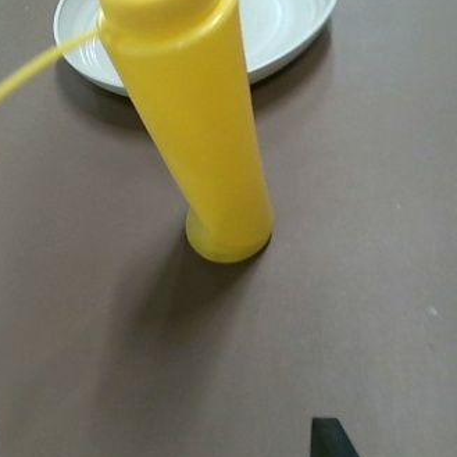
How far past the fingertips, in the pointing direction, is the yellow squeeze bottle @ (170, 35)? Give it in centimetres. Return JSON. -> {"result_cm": 1.0}
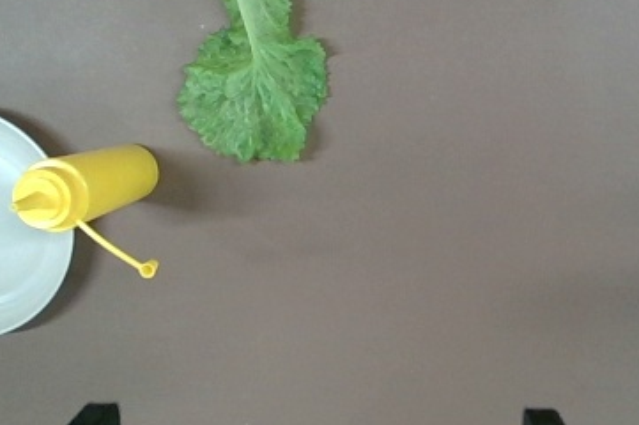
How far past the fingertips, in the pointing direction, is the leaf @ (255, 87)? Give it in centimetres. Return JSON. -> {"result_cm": 39.3}
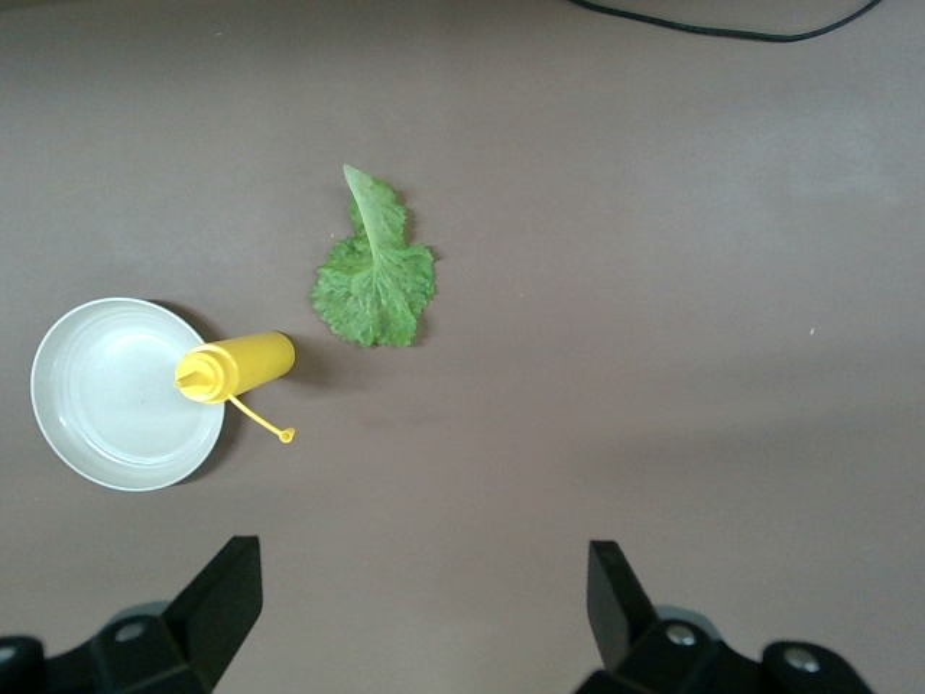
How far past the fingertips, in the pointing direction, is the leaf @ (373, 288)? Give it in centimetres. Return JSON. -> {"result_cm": 38.9}
